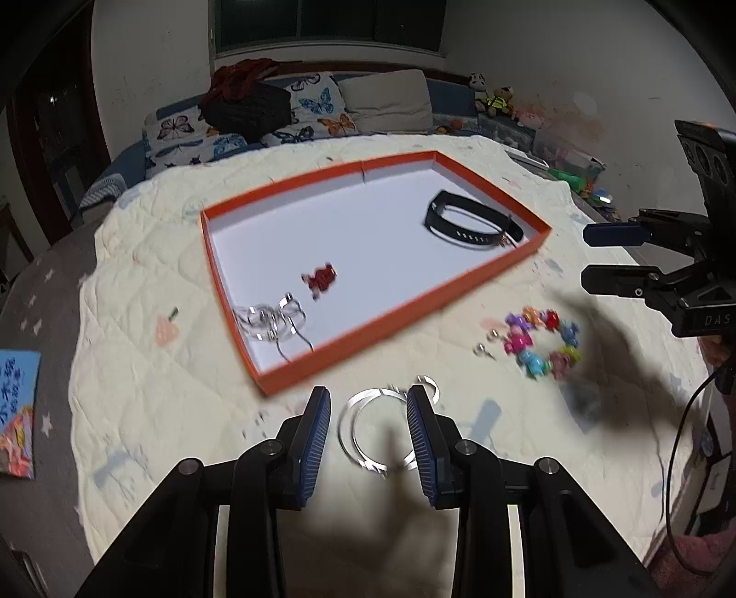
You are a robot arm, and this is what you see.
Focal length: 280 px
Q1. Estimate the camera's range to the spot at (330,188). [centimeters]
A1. 28.4 cm

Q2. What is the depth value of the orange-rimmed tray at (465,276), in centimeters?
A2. 18.8 cm

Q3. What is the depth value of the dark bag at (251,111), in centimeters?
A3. 107.2 cm

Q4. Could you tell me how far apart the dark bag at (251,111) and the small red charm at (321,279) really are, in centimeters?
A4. 147.5 cm

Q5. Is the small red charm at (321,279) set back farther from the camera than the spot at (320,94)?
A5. no

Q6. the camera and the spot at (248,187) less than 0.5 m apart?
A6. yes

